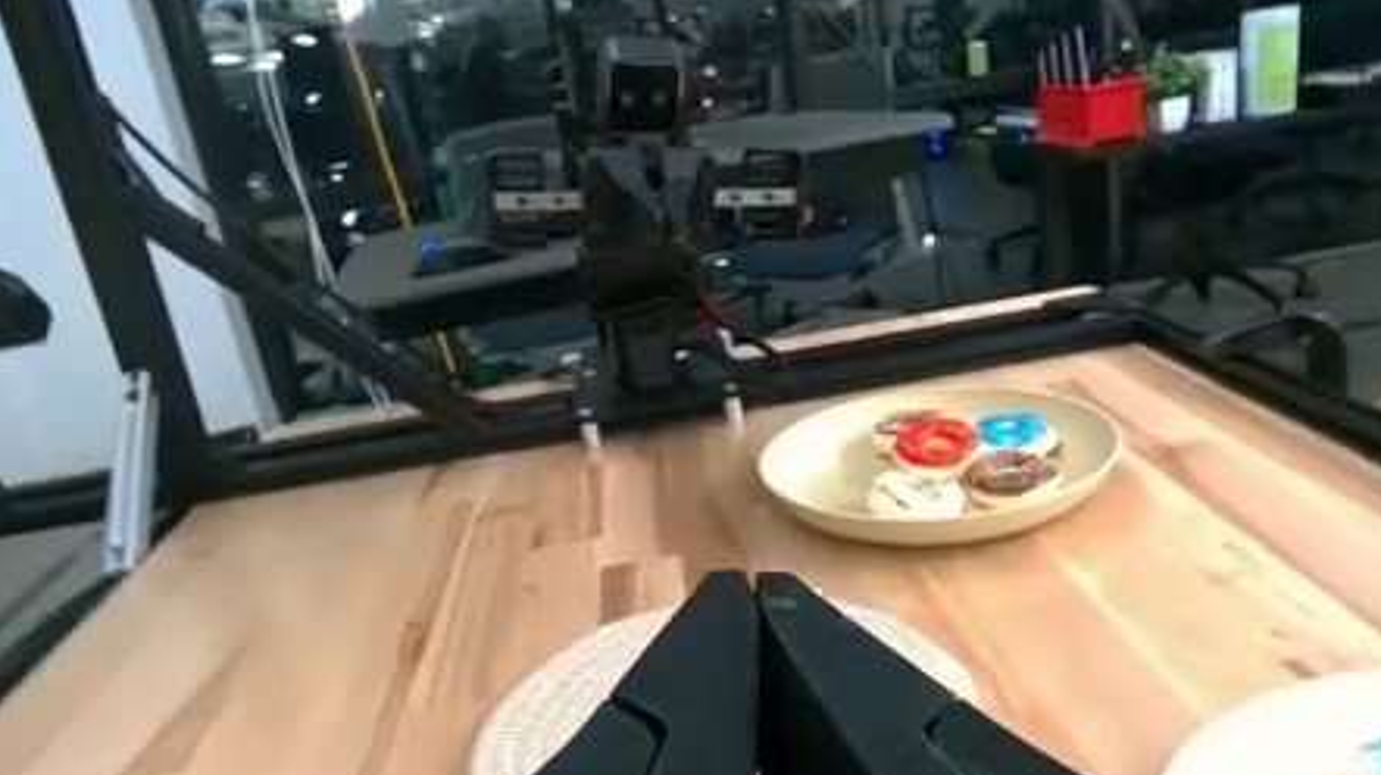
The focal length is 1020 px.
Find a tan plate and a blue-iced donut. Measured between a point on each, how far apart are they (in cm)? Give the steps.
Tan plate: at (817, 464), depth ≈ 61.0 cm
Blue-iced donut: at (1010, 432), depth ≈ 59.7 cm
Gap across the image ≈ 11.4 cm
Depth gap = 61.0 - 59.7 = 1.3 cm
Straight-line distance = sqrt(gap across the image^2 + depth gap^2) = sqrt(11.4^2 + 1.3^2) = 11.5 cm
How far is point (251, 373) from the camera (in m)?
3.441
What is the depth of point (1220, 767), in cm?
31.3
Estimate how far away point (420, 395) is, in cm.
78.1
